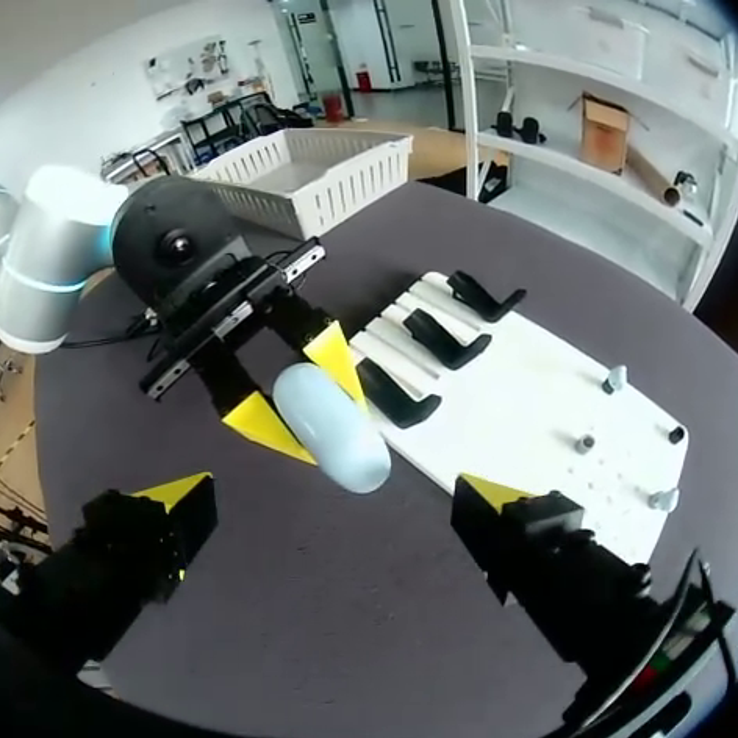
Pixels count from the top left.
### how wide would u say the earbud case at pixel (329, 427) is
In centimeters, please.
The earbud case at pixel (329, 427): about 2.3 centimeters.

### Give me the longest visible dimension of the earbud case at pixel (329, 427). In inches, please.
Maybe 2.1 inches.

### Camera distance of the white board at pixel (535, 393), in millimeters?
Approximately 214 millimeters.

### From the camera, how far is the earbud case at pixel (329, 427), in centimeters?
Its depth is about 10.5 centimeters.

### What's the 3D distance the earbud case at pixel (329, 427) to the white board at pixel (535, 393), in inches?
Roughly 7.2 inches in a straight line.

